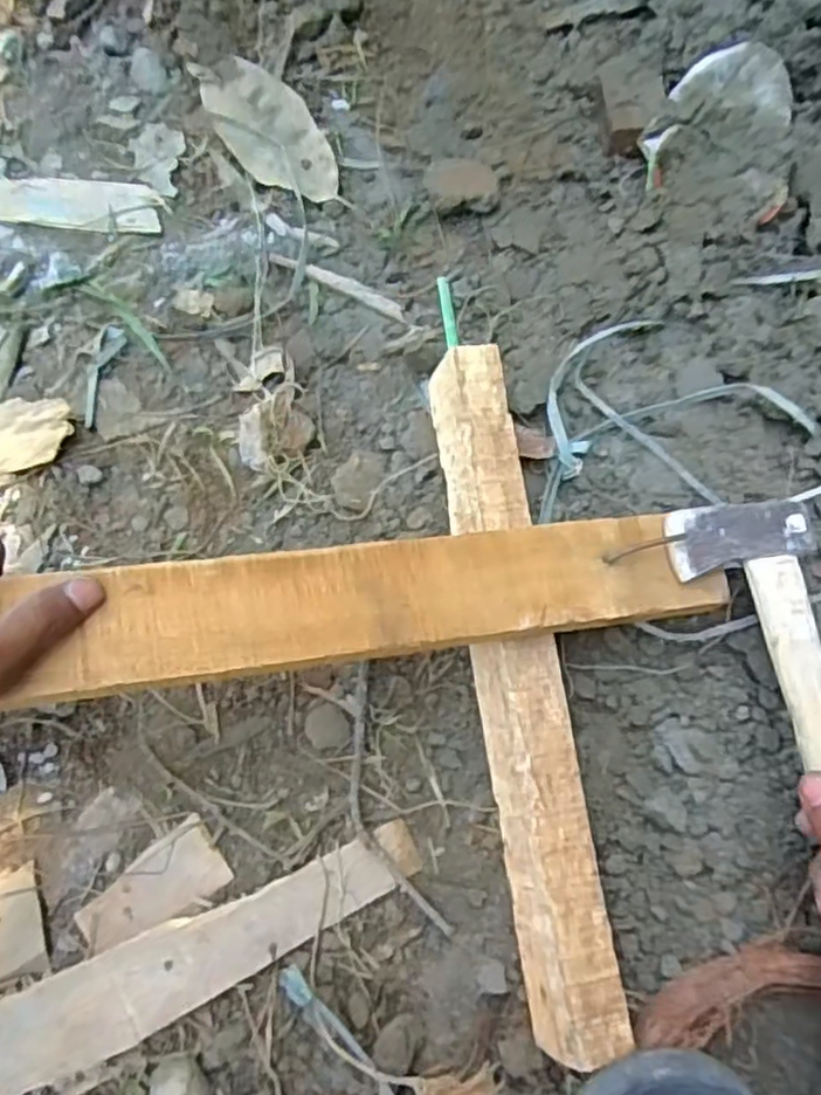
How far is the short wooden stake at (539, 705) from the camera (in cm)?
44.4
